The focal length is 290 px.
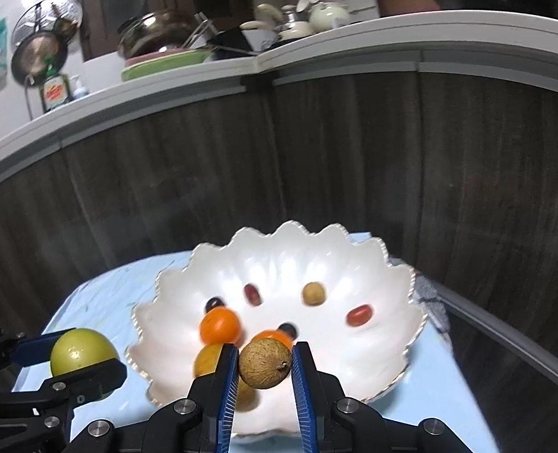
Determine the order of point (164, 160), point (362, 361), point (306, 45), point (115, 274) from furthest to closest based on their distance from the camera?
point (164, 160), point (115, 274), point (306, 45), point (362, 361)

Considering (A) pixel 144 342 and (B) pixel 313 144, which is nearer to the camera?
(A) pixel 144 342

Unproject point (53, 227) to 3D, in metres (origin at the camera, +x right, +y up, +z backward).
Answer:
(-0.444, 0.019, -0.446)

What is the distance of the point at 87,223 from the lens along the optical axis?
489mm

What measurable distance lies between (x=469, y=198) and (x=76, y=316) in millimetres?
607

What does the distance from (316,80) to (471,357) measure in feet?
1.770

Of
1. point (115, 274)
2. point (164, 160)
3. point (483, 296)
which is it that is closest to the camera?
point (483, 296)

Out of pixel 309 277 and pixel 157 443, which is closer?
pixel 157 443

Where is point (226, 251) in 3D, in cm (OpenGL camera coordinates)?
(-6.9, -3.2, -37.7)

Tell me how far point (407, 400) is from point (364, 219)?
350mm

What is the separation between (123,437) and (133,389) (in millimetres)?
250

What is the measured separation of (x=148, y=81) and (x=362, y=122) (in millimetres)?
390

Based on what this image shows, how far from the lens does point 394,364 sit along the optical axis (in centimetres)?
18.8

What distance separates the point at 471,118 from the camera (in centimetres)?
27.4

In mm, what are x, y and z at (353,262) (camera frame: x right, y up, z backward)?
(89, -41, -335)

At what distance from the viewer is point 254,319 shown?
0.329 meters

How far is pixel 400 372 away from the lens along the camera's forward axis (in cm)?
16.3

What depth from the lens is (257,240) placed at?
0.387 metres

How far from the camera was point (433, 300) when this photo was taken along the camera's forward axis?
12.36 inches

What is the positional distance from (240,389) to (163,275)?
175 mm

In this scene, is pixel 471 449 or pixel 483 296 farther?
pixel 483 296

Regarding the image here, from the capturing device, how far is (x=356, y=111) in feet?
1.412

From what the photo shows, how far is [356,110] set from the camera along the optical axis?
0.428 metres
